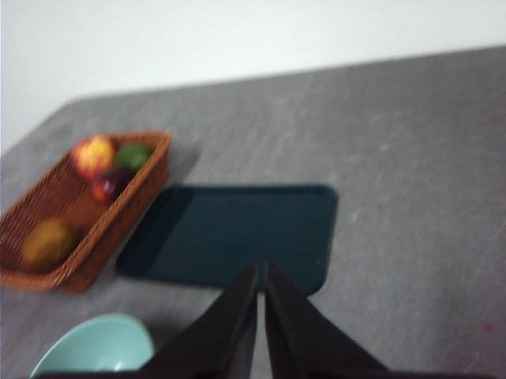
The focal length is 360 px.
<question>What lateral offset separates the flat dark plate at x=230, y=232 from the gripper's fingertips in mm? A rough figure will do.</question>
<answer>37 millimetres to the left.</answer>
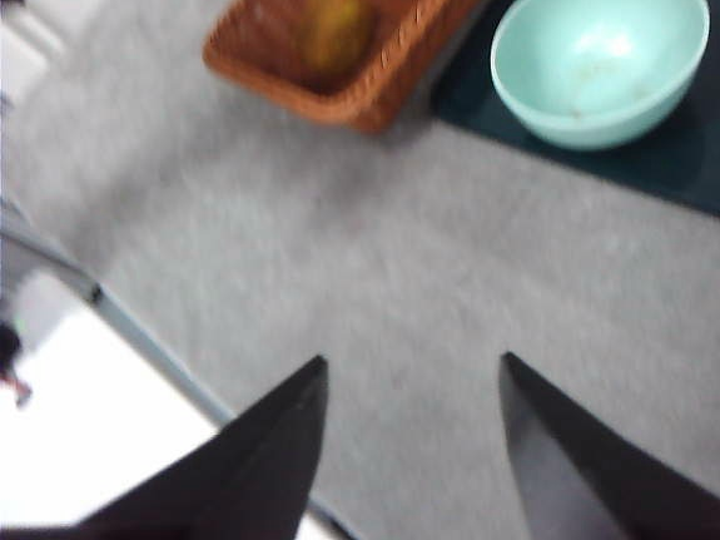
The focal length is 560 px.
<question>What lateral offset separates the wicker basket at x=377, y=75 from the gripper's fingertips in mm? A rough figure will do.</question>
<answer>22 millimetres to the left.</answer>
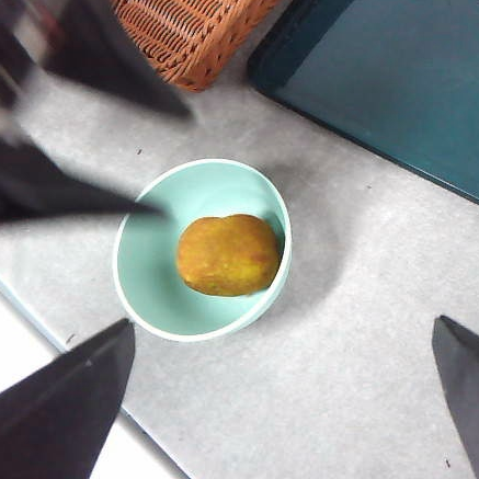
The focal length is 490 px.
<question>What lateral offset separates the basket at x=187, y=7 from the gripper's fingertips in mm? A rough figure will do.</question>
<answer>87 millimetres to the left.</answer>
